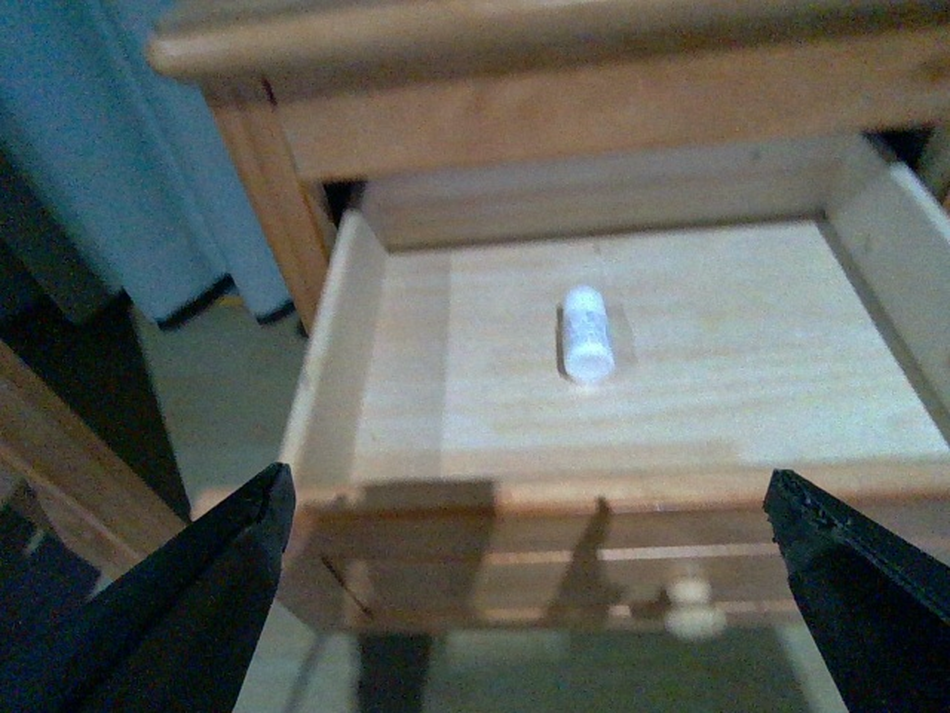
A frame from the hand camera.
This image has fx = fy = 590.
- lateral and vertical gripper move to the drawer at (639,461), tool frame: Right 8 centimeters and down 14 centimeters.
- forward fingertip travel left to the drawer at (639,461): 18 centimeters.
